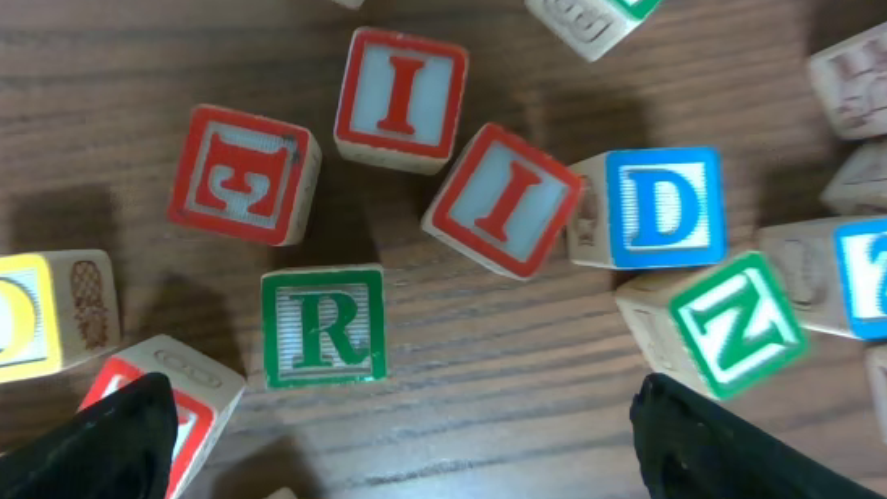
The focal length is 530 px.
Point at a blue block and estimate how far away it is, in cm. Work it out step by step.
Position in the image: (873, 242)
Endpoints: (874, 219), (874, 339)
Apparent span = 339 - 219 = 120 px
Physical span ~ 3.1 cm
Depth = focal length * physical span / apparent span = 530 * 3.1 / 120 = 13.7 cm
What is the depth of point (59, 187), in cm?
15.6
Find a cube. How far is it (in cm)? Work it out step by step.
Position in the image: (502, 204)
Endpoints: (472, 257), (537, 149)
Apparent span = sqrt((537 - 472)**2 + (257 - 149)**2) = 126 px
Physical span ~ 3.2 cm
Depth = focal length * physical span / apparent span = 530 * 3.2 / 126 = 13.5 cm
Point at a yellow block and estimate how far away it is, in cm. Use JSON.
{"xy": [5, 281], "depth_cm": 12.5}
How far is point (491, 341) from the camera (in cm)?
16.0
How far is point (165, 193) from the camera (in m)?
0.157
